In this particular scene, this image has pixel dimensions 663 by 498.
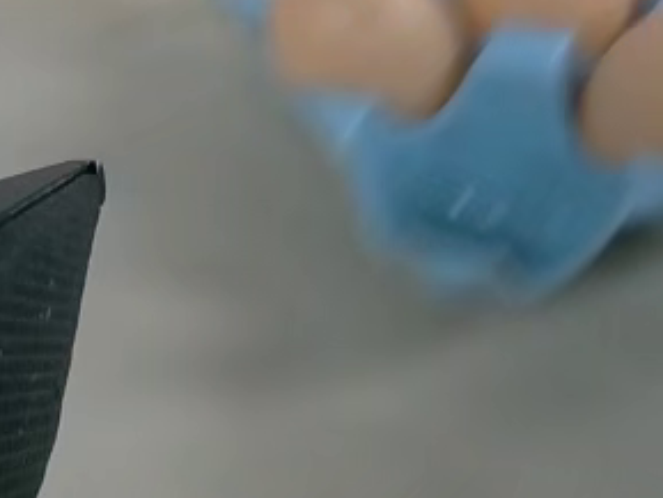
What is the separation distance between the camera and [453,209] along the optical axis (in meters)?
0.177

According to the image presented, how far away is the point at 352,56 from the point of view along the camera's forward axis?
17.2 cm

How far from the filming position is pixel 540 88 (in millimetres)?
169

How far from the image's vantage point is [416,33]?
6.84 inches

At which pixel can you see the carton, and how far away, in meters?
(494,203), 0.175 meters

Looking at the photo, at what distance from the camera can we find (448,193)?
176mm

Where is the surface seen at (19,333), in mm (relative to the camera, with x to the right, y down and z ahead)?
(-26, 7, 78)

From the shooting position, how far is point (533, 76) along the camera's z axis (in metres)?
0.169

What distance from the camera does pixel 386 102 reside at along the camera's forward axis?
0.172m

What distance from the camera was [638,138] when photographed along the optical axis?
163 millimetres

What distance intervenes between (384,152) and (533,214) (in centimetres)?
3.1

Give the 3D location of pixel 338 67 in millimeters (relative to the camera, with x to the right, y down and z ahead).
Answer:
(1, -35, 171)
